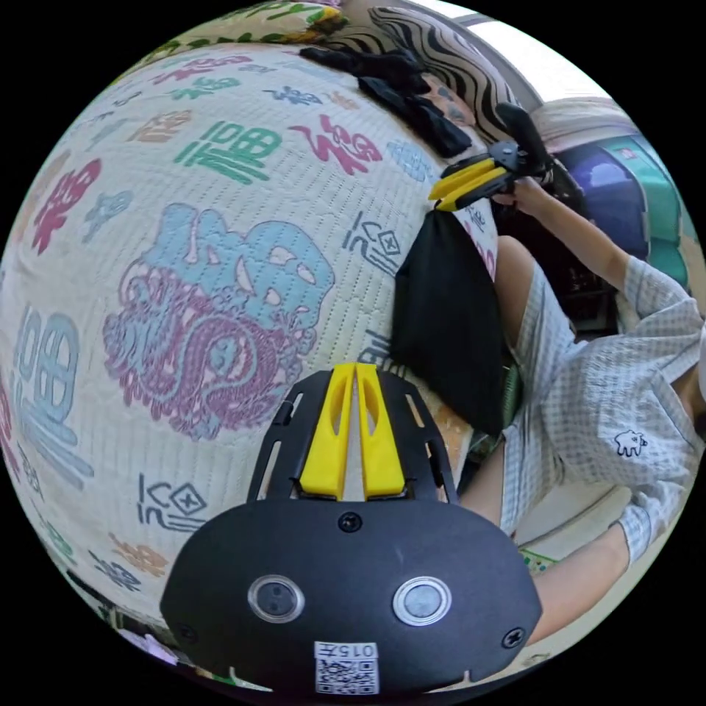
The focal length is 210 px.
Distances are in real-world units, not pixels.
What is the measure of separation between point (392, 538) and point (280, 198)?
25.3cm

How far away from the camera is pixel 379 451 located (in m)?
0.07

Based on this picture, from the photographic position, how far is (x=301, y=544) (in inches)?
1.56

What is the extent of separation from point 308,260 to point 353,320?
0.239 ft

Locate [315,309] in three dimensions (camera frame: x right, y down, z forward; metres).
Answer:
(-0.037, -0.047, 0.183)

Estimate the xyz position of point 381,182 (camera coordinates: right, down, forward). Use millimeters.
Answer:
(36, -255, 229)

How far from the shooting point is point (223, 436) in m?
0.14

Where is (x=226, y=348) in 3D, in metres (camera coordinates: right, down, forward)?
(-0.101, -0.010, 0.143)

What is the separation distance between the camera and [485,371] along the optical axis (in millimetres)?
328

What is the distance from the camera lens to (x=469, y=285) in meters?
0.31

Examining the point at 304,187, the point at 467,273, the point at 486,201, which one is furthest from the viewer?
the point at 486,201

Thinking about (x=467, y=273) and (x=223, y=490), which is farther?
(x=467, y=273)

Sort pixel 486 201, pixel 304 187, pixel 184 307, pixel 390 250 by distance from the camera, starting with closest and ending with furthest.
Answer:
pixel 184 307 → pixel 304 187 → pixel 390 250 → pixel 486 201

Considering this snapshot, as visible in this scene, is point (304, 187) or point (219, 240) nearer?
point (219, 240)

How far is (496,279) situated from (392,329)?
1.580ft

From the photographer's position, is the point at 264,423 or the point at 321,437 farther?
the point at 264,423

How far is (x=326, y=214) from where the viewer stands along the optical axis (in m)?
0.19

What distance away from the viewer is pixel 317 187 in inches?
7.08

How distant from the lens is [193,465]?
0.12 m

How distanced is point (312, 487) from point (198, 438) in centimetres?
12.9

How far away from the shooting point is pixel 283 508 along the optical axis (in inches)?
1.89

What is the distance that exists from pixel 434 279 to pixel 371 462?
0.27 metres

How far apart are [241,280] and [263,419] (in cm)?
11.6
